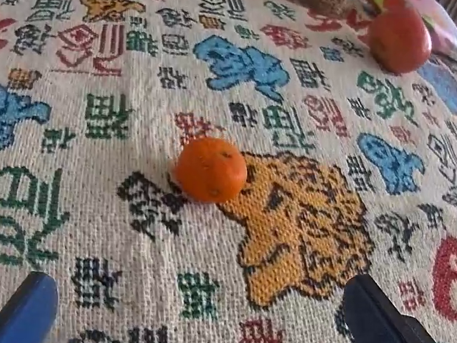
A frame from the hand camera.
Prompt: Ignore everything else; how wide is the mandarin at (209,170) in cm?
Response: 3.4 cm

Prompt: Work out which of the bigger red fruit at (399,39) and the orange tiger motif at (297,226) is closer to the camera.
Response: the orange tiger motif

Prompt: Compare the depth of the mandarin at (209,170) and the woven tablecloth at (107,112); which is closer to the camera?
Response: the mandarin

